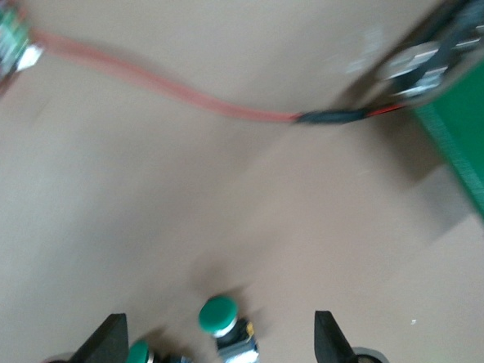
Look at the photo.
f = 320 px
Input: Relative to the gripper, how far over to the left or right is the green-capped button at (x=219, y=312), in inches? Answer in JSON. Use signs: + is left.
Output: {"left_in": 0.5}
Input: The green-capped button at (x=219, y=312): still ahead of the fingertips after they advance 2 inches in the direction they face? Answer in JSON.
Output: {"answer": true}
